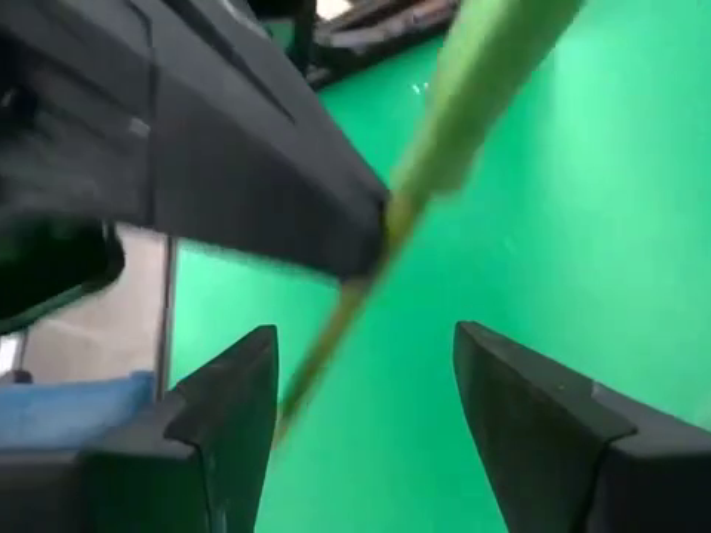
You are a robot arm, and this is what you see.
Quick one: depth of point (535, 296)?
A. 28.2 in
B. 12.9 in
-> B
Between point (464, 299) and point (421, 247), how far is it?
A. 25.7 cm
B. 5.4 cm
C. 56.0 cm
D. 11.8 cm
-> B
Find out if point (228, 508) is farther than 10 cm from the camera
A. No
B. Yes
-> A
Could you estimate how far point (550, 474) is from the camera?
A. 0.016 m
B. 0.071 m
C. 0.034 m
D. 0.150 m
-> B
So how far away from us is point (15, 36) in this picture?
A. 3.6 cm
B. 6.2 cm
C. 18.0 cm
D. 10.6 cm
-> B
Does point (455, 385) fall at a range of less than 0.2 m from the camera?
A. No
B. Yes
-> A
